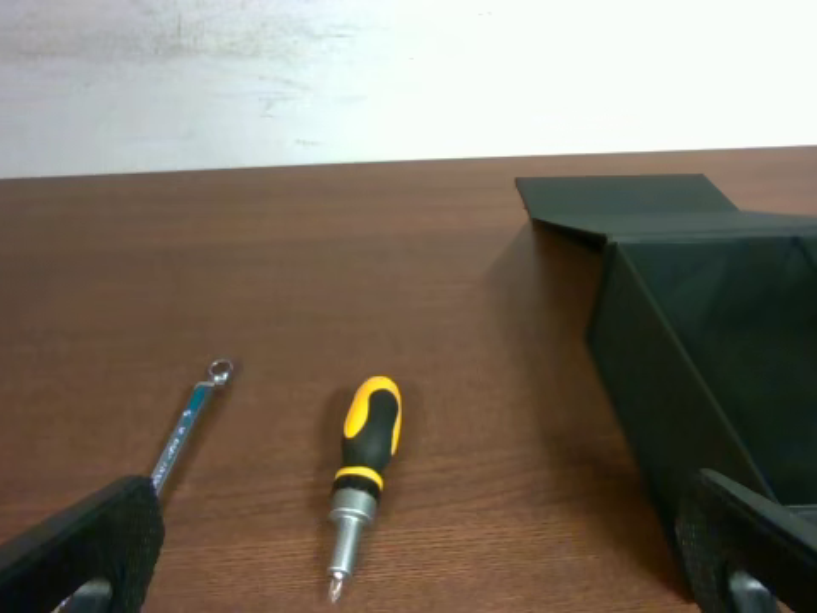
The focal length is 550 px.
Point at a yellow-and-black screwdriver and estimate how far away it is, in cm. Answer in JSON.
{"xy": [375, 416], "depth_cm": 29.3}
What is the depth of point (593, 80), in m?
0.571
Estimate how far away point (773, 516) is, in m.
0.073
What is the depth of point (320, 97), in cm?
55.1
